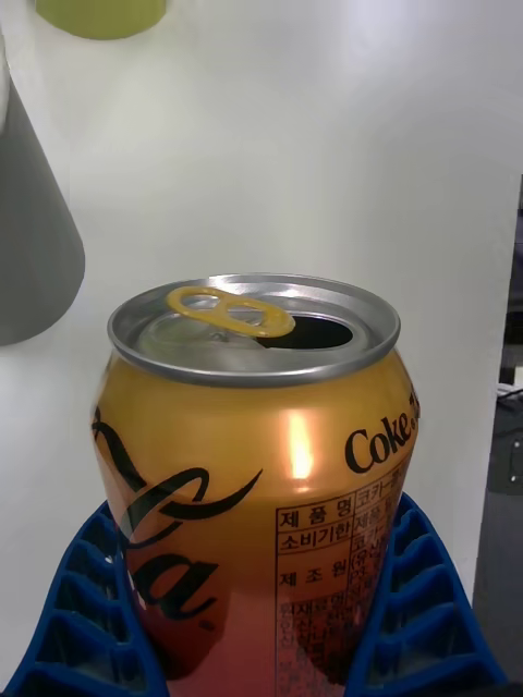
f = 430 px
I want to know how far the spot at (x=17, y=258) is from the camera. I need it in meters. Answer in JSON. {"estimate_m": 0.25}
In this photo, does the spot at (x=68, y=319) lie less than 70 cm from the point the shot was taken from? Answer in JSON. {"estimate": true}
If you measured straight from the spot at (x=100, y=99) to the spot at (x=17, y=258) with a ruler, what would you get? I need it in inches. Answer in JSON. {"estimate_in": 11}
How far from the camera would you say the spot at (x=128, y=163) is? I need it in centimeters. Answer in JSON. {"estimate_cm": 43}
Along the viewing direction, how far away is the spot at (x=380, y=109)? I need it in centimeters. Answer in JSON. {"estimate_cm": 48}
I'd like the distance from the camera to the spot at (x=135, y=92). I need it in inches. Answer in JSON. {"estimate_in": 17}
